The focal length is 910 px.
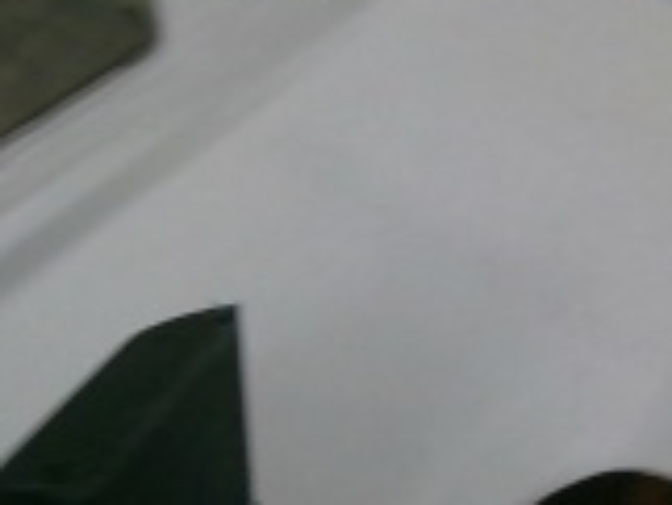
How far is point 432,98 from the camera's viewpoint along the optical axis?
0.698 feet

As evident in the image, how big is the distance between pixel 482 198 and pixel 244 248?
50 mm

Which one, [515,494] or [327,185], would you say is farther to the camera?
[327,185]

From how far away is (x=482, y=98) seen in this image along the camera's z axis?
212 millimetres

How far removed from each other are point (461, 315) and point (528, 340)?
1.4cm

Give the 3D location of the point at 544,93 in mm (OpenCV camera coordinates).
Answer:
(50, -38, 212)

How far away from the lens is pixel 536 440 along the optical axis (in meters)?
0.15

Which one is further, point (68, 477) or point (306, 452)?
point (306, 452)

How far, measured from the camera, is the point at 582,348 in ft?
0.54

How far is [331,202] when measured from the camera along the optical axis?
193 mm

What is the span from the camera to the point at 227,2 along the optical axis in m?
0.24

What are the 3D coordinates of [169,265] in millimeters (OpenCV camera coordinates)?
(-31, 3, 184)

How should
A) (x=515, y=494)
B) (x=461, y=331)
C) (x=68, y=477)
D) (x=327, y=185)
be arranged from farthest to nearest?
(x=327, y=185)
(x=461, y=331)
(x=515, y=494)
(x=68, y=477)

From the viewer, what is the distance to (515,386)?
6.34 inches

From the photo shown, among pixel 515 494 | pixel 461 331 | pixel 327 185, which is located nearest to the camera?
pixel 515 494

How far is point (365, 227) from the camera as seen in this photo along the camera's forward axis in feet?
0.62

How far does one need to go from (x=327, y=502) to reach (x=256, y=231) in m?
0.06

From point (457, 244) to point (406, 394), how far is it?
37 millimetres

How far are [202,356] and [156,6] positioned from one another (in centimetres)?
16.9

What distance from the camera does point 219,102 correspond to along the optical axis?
21.4 cm

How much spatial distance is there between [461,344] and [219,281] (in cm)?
4.8

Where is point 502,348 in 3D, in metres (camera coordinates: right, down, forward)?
(0.031, 0.018, 0.167)

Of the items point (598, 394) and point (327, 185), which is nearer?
point (598, 394)
